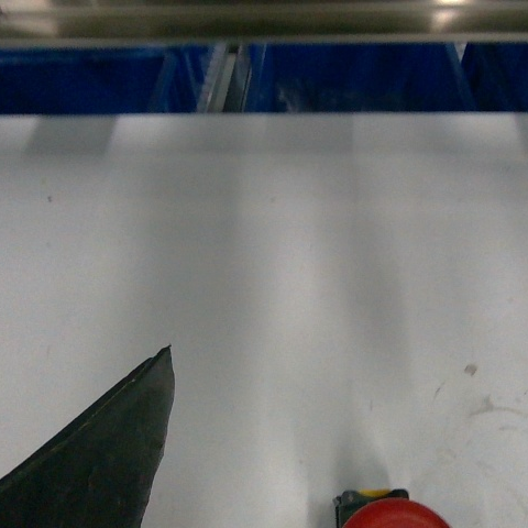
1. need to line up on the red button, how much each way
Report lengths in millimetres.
Right: 11 mm, down: 48 mm.
